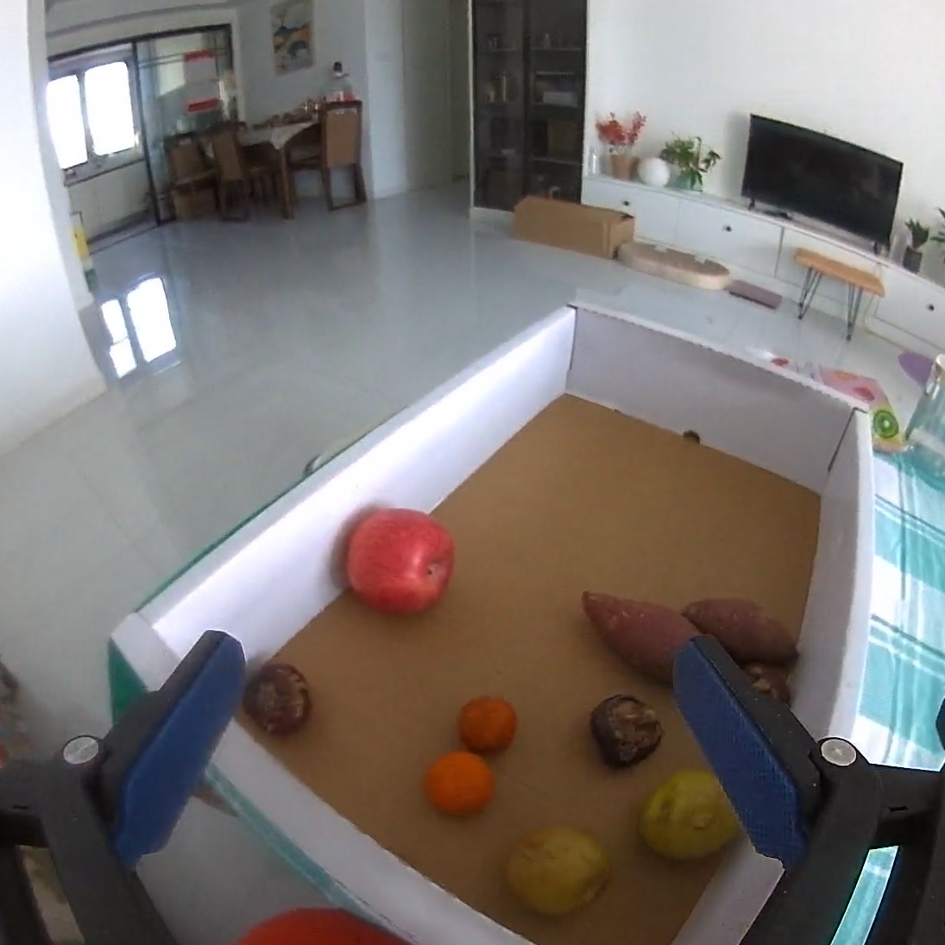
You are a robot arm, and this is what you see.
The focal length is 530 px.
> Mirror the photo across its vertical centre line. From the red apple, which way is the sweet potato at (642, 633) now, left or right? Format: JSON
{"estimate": "left"}
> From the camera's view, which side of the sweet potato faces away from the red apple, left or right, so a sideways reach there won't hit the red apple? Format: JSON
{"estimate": "right"}
